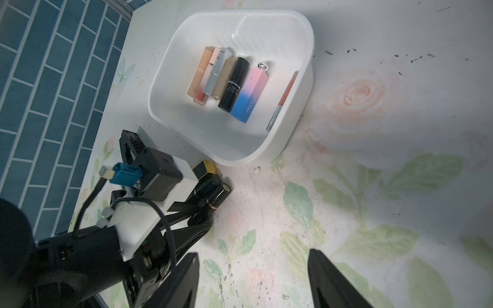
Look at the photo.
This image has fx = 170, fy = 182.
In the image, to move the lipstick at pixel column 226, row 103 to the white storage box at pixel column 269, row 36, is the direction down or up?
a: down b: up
b
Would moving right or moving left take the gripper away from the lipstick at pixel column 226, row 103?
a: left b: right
b
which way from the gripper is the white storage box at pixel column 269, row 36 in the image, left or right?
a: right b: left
a
